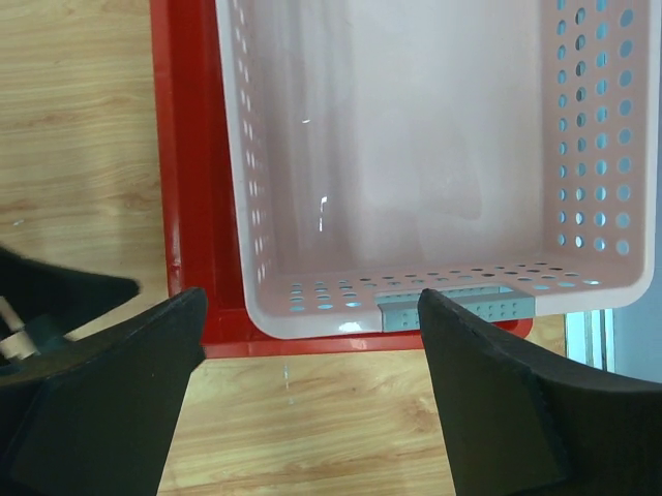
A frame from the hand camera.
Taking depth into account, what's the distance between the spot at pixel <476, 24> and the spot at pixel <304, 324>?
Straight line: 30.6cm.
Tell me how far into the scene the stacked pink basket at <414, 155> sits, measured from the camera. Write not visible for anything that's not in the picture.
36.4cm.
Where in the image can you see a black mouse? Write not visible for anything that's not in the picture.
not visible
